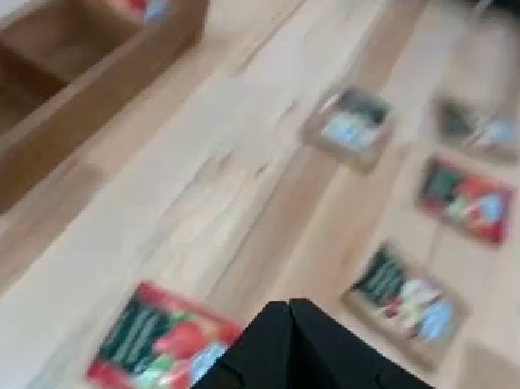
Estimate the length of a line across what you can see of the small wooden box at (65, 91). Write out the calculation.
Physical size ~ 9.4 cm
Endpoints: (26, 7), (87, 137)
Apparent size = sqrt((87 - 26)**2 + (137 - 7)**2) = 144 px
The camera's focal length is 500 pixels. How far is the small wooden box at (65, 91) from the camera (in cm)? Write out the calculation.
Distance from the camera = focal length * physical size / apparent size = 500 * 9.4 / 144 = 32.6 cm
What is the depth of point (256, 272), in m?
0.322
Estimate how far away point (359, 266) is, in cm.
34.4
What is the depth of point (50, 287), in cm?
28.6
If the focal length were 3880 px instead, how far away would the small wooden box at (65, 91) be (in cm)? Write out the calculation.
Distance from the camera = focal length * physical size / apparent size = 3880 * 9.4 / 144 = 253.3 cm
